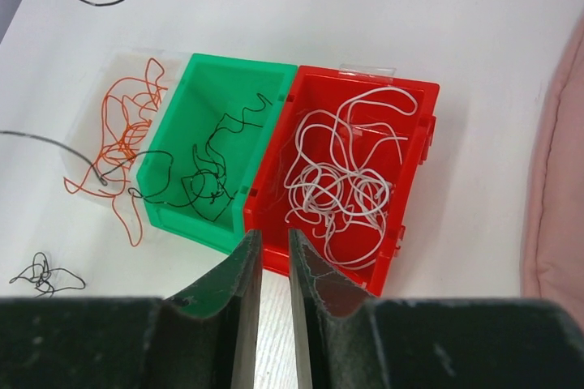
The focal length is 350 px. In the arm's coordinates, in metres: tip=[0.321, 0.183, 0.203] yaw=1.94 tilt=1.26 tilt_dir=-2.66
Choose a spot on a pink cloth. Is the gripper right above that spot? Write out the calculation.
Pink cloth: pixel (573, 228)
Spot straight below the gripper: (344, 282)
Offset right in the image ~ 0.178 m
Offset up in the image ~ 0.030 m
Image right, in the arm's axes = (cos(yaw), sin(yaw)) = (cos(1.94), sin(1.94)) = (-0.361, 0.933)
Image up, in the arm's axes = (-sin(yaw), cos(yaw)) = (-0.933, -0.361)
Move = offset right * image right + offset up * image up = 0.178 * (-0.361, 0.933) + 0.030 * (-0.933, -0.361) = (-0.092, 0.155) m
Goal = tip + move = (0.321, 0.183) + (-0.092, 0.155) = (0.229, 0.338) m
Length of the move = sqrt((-0.092)**2 + 0.155**2) = 0.180 m
Lined up (within 0.02 m)? 0.180 >= 0.02, so no
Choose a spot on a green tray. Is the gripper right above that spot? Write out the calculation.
Green tray: pixel (222, 83)
Spot straight below the gripper: (344, 282)
Offset right in the image ~ -0.105 m
Offset up in the image ~ 0.203 m
Image right, in the arm's axes = (cos(yaw), sin(yaw)) = (cos(1.94), sin(1.94)) = (-0.361, 0.933)
Image up, in the arm's axes = (-sin(yaw), cos(yaw)) = (-0.933, -0.361)
Move = offset right * image right + offset up * image up = -0.105 * (-0.361, 0.933) + 0.203 * (-0.933, -0.361) = (-0.151, -0.171) m
Goal = tip + move = (0.321, 0.183) + (-0.151, -0.171) = (0.170, 0.012) m
Length of the move = sqrt((-0.151)**2 + (-0.171)**2) = 0.228 m
Lined up (within 0.02 m)? 0.228 >= 0.02, so no
